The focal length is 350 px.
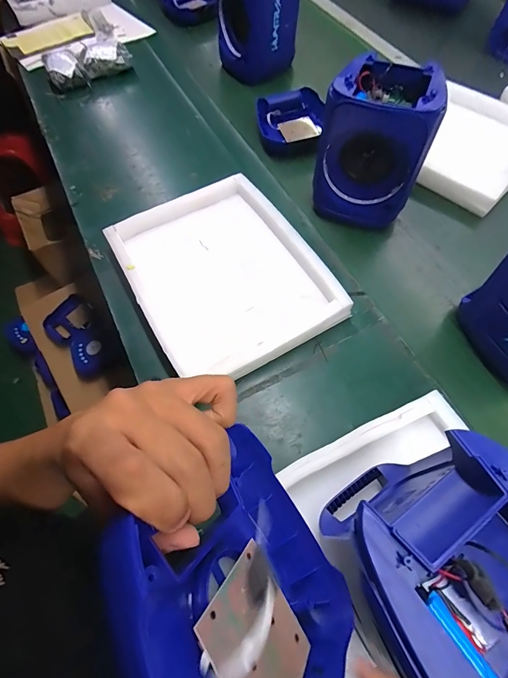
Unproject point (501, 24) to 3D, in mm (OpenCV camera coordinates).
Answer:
(665, -844, 944)

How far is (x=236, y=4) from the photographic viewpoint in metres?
0.83

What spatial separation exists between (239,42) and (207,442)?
3.495 ft

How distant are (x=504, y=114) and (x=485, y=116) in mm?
51

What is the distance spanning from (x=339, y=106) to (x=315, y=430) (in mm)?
484

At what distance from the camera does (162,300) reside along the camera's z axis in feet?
1.80

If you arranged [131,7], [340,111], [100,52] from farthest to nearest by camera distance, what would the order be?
1. [131,7]
2. [100,52]
3. [340,111]

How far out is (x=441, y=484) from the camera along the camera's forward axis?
276mm

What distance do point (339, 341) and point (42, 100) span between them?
91.3 cm

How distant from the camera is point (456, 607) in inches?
10.21

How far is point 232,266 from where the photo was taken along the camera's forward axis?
0.62 meters

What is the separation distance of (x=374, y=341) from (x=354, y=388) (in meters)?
0.09

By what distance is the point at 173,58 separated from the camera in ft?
3.42

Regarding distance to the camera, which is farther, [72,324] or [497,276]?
[72,324]

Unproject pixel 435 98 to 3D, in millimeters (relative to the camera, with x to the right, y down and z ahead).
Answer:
(262, -345, 505)

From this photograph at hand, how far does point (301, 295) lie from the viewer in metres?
0.58

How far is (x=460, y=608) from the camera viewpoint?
259mm

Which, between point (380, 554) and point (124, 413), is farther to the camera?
point (380, 554)

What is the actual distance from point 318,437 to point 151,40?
1.18 meters

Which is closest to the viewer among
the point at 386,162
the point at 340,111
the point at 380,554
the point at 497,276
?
the point at 380,554

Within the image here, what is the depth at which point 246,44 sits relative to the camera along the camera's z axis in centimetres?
88.1

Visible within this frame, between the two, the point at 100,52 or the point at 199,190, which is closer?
the point at 199,190

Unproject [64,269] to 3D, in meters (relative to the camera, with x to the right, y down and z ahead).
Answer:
(-0.715, -0.262, 1.325)
